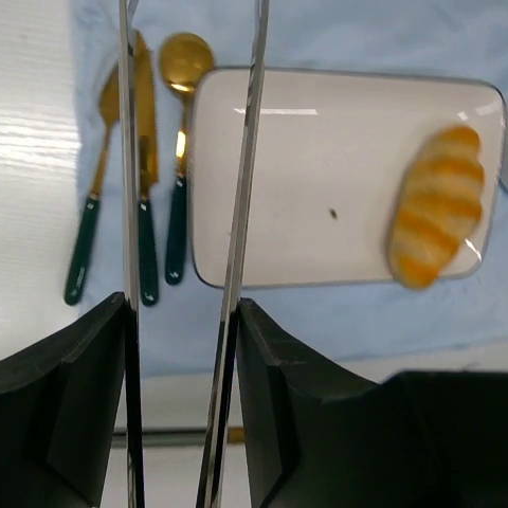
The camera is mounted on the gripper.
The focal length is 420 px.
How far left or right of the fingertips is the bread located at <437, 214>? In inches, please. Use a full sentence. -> To be in line with the bread located at <437, 214>, the fingertips should slide 7.2 inches to the right.
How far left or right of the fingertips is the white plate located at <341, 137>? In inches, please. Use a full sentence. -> To be in line with the white plate located at <341, 137>, the fingertips should slide 4.5 inches to the right.
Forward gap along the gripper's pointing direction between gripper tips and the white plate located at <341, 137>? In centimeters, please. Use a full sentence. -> The fingertips would come level with the white plate located at <341, 137> after a forward move of 18.9 centimeters.
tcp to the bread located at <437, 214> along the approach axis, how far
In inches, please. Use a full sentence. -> For the fingertips to be even with the bread located at <437, 214>, the arm must advance 5.4 inches.
